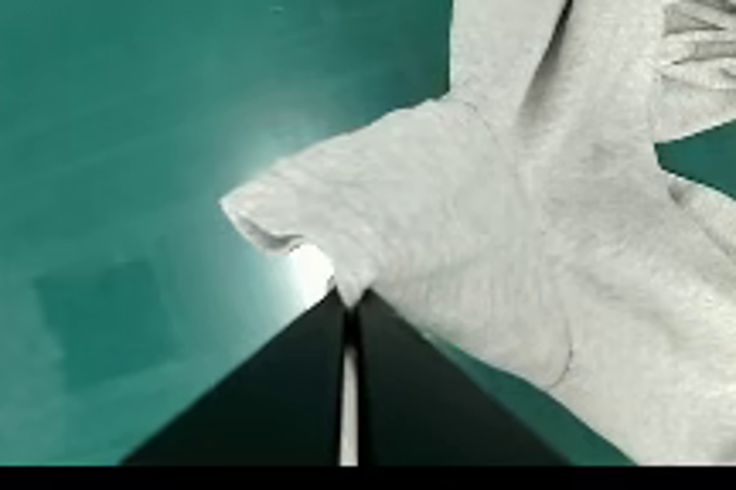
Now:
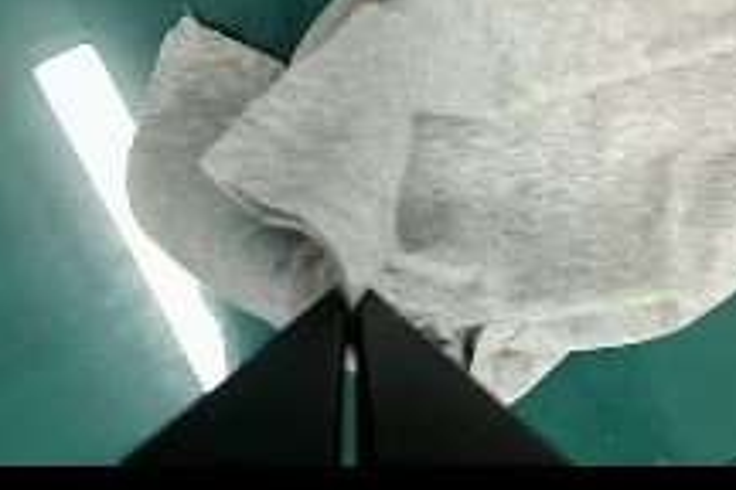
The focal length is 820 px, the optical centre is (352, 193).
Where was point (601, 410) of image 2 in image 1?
out of view
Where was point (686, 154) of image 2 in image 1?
out of view
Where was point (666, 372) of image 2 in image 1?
out of view
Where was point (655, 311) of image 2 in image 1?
out of view
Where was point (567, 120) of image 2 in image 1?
out of view
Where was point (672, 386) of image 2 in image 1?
out of view
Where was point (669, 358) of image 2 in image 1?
out of view
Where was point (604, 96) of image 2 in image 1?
out of view
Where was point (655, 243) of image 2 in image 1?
out of view
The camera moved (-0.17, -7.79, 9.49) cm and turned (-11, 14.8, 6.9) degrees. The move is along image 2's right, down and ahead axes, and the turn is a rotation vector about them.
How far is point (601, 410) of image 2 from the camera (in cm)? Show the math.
Same point in image 1: out of view, so can't triangulate
Depth by eye ≈ 42.5 cm
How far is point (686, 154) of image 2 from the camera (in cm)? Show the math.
Same point in image 1: out of view, so can't triangulate
Depth by eye ≈ 38.3 cm
